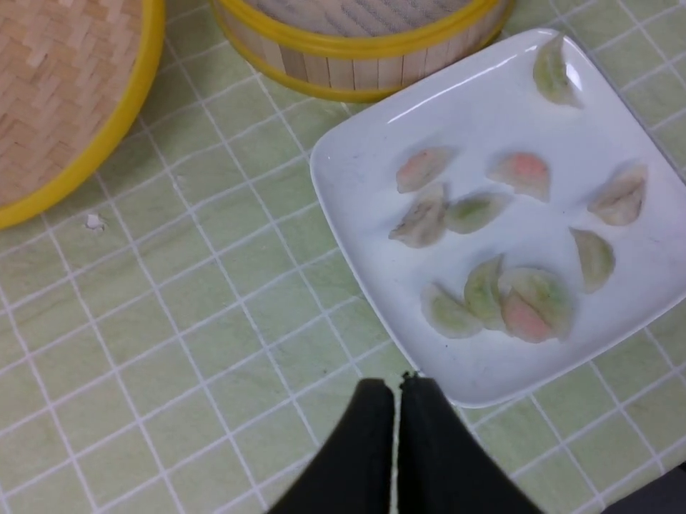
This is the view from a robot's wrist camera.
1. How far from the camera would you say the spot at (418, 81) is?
It's roughly 49.5 cm from the lens.
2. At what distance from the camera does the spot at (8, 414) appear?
That's 45.2 cm.
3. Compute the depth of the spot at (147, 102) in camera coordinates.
The camera is 52.0 cm from the spot at (147, 102).
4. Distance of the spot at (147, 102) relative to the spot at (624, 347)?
Straight line: 40.3 cm.
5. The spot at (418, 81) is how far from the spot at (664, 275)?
I get 23.1 cm.
